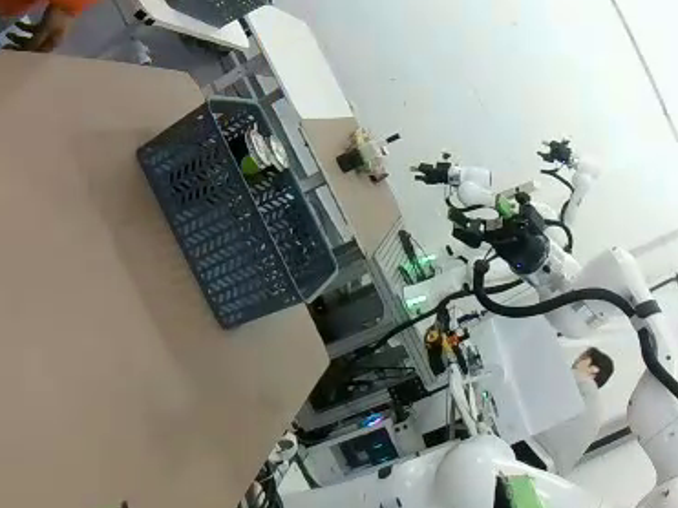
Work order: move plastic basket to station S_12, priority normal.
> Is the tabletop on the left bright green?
No, the tabletop is tan.
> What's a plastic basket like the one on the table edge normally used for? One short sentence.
It's used for holding and carrying items.
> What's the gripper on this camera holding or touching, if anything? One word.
Nothing
> Can you tell how far point (329, 41) is from the camera? In centimeters, please. Answer in a sentence.
The camera is separated from point (329, 41) by 418 centimetres.
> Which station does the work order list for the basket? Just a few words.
Station S_12
